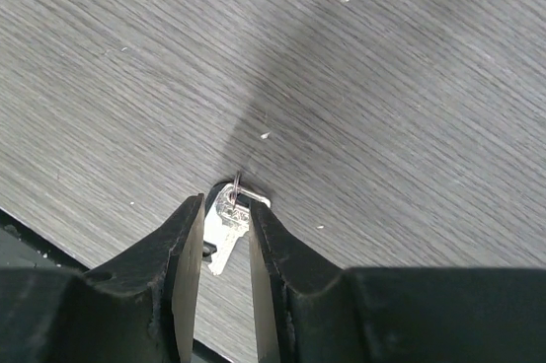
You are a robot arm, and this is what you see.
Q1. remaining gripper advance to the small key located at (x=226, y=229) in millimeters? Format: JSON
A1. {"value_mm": 11}

